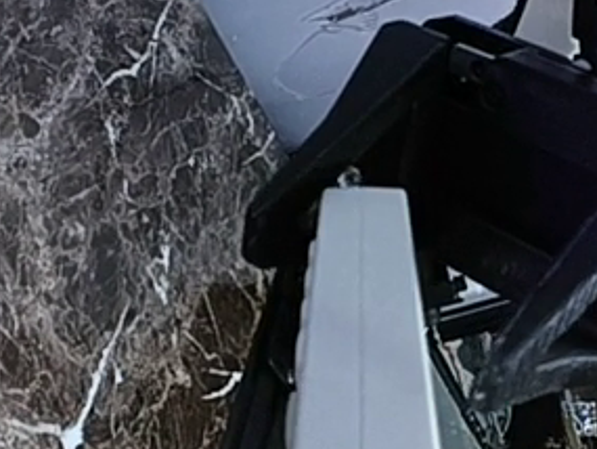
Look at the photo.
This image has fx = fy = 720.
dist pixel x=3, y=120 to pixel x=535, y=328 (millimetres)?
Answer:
339 millimeters
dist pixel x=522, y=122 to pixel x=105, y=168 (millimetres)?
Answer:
326 millimeters
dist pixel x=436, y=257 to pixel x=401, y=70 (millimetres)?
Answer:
62 millimeters
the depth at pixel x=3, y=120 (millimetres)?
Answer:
380 millimeters
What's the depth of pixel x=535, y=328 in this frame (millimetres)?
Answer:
125 millimeters
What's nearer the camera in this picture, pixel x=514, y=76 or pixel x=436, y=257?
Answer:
pixel x=514, y=76
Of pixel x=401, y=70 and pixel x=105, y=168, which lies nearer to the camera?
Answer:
pixel x=401, y=70
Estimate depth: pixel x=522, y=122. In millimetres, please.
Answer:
185 millimeters
